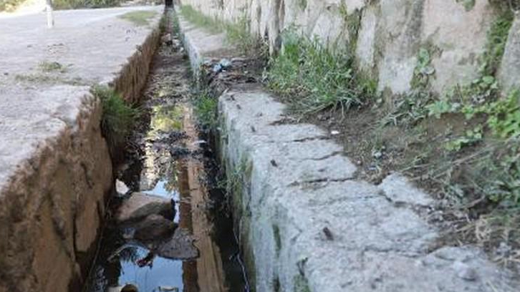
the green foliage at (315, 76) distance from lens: 1.93 m
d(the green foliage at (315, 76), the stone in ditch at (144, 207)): 0.72 m
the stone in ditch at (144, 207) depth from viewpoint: 2.05 m
